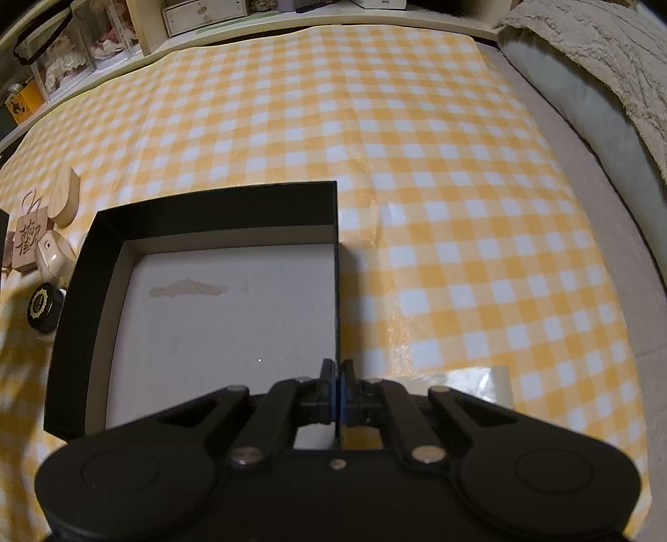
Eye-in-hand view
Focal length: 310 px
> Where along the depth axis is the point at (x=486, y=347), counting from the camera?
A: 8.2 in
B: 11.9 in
A
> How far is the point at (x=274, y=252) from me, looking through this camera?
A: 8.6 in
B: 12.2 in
A
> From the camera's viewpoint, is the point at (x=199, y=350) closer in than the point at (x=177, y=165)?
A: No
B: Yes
B
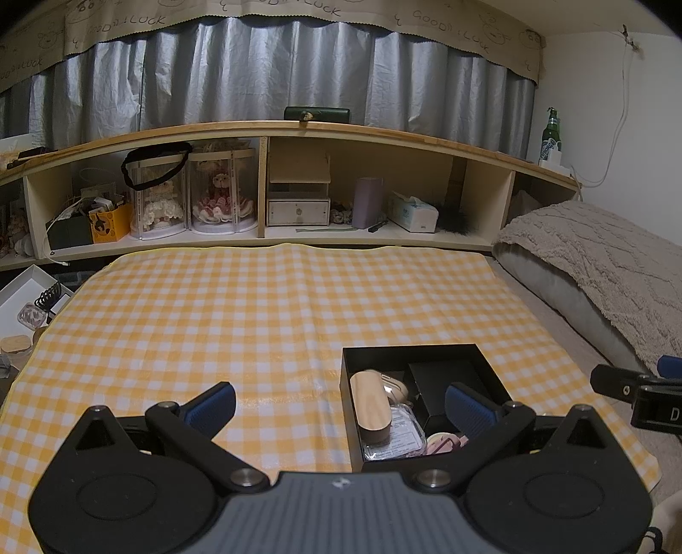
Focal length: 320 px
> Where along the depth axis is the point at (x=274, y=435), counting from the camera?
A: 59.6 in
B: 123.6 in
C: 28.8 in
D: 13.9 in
D
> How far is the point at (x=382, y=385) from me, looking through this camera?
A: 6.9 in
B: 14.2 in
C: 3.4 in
B
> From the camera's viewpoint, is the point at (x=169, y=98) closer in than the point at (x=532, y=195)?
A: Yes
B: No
A
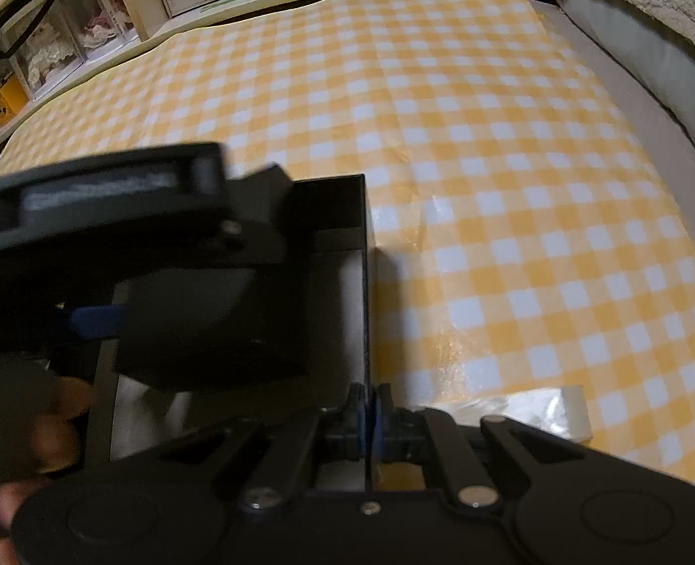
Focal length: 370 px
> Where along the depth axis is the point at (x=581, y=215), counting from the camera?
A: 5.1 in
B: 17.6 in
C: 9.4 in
C
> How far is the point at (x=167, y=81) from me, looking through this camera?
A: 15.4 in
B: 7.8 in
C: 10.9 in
A
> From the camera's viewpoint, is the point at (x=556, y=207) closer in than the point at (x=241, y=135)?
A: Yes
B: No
A
